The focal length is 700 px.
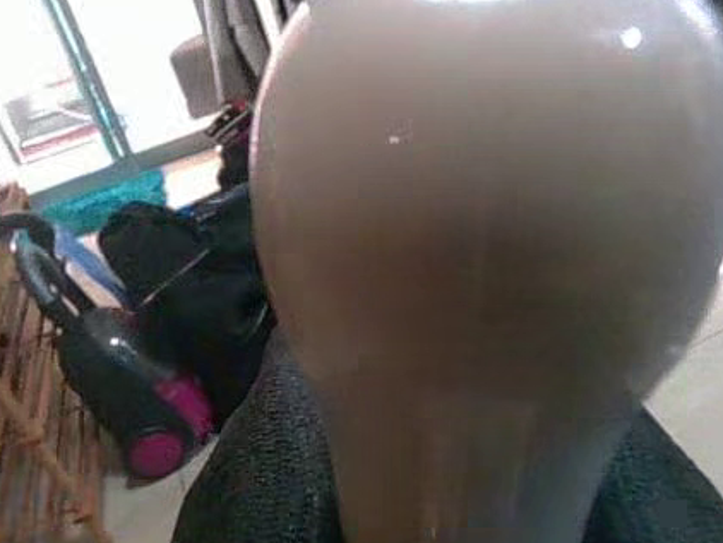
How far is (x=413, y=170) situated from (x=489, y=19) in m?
0.012

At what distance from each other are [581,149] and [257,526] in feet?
0.134

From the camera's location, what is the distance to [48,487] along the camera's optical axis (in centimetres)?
125.4

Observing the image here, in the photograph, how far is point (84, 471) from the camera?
1.232m

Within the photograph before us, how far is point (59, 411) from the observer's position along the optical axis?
1266 millimetres

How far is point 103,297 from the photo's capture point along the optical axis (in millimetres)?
1241

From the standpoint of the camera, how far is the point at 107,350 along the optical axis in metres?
1.165

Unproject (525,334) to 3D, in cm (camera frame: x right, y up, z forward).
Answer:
(1.3, -0.5, 5.7)

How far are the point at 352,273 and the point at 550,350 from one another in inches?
0.70

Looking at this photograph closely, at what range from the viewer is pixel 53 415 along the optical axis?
1265 mm

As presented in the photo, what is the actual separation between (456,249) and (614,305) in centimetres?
1.4

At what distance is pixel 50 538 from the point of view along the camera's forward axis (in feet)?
3.907

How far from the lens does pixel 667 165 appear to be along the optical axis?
2.12 inches

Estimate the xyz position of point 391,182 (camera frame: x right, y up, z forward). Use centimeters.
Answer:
(0.2, 0.7, 5.4)

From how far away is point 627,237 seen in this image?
54 millimetres

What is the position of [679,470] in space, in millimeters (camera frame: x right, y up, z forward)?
(33, -21, 71)
